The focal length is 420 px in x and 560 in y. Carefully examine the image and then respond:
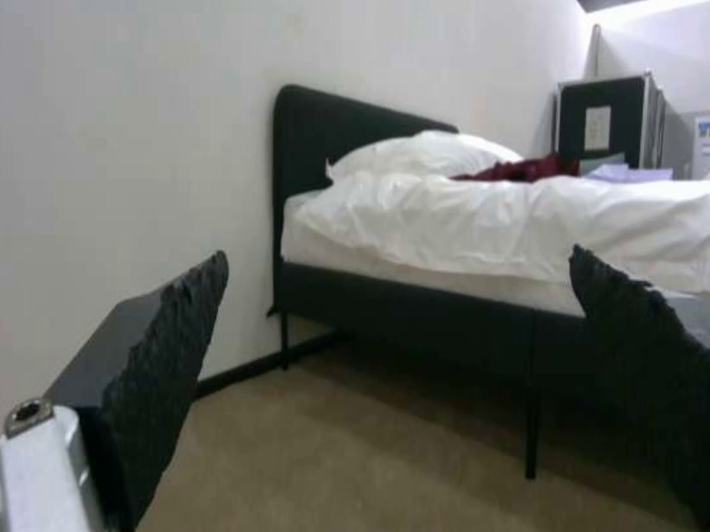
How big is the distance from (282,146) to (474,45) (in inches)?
70.42

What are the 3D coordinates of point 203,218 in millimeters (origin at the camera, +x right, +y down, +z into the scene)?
(-510, -121, 1445)

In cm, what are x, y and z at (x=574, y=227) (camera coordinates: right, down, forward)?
(49.7, -6.5, 94.1)

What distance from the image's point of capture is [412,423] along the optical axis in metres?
1.311

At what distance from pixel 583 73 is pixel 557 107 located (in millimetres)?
1157

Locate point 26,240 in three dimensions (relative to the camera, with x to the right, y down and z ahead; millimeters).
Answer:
(-830, -47, 1087)

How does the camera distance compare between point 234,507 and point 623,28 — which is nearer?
point 234,507

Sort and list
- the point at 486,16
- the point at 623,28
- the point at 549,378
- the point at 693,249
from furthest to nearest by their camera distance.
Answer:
the point at 623,28, the point at 486,16, the point at 549,378, the point at 693,249

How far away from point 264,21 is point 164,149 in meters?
0.528

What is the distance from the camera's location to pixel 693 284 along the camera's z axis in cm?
79.8

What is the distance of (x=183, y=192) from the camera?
4.548 ft

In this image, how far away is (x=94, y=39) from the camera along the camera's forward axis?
115.5 centimetres

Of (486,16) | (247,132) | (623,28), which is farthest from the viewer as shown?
(623,28)

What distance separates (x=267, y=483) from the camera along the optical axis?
1.058 metres

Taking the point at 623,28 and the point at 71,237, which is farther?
the point at 623,28

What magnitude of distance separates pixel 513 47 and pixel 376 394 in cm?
272.4

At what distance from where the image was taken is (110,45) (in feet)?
3.891

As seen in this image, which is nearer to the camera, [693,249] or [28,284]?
[693,249]

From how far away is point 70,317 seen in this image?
1.174 m

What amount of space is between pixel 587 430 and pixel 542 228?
56.7 cm

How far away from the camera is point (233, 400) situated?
146.1 cm

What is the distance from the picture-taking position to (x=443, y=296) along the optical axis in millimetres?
1174

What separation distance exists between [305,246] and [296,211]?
116 millimetres
